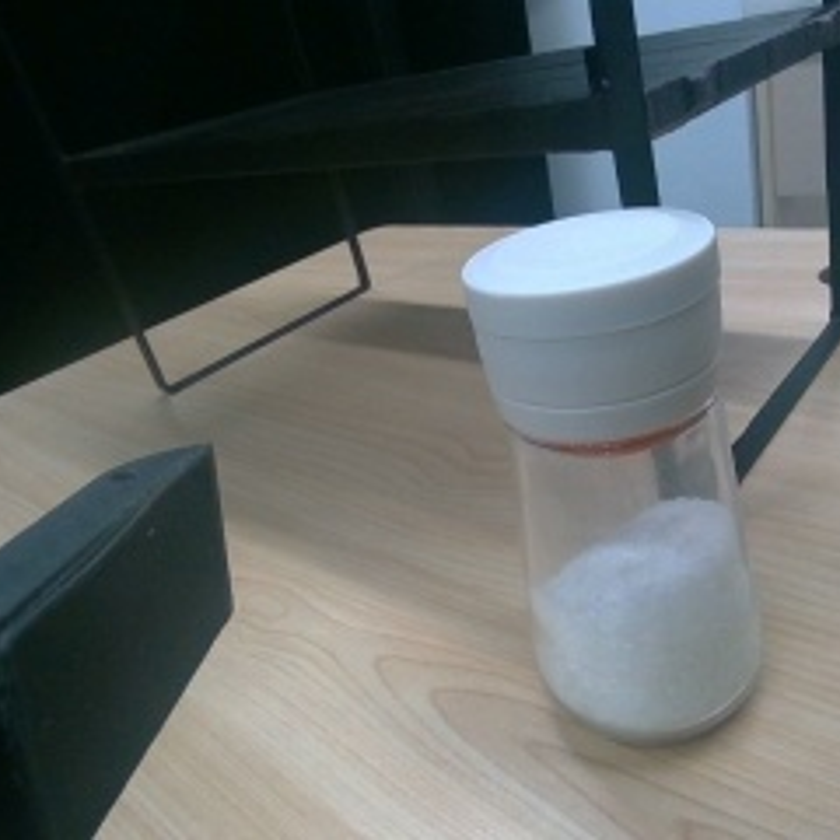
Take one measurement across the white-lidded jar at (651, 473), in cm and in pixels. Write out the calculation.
Real size ≈ 5.1 cm
Opposite edges: (522, 490), (730, 464)
Size in pixels = √((730 - 522)² + (490 - 464)²) = 210 px
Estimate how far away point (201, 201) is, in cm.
135.4
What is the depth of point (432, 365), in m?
0.484
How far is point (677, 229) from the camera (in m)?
0.168
